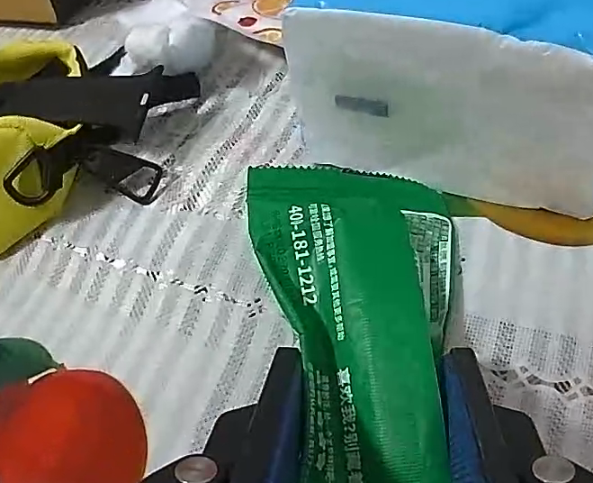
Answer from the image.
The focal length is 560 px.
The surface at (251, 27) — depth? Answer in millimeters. roughly 206 millimeters
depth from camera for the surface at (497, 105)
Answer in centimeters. roughly 13 centimeters
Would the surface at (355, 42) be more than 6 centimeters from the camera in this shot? yes
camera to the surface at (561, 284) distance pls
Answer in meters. roughly 0.13 meters
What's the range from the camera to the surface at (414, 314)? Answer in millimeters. roughly 111 millimeters
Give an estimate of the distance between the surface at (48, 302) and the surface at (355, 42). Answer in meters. roughly 0.11 meters
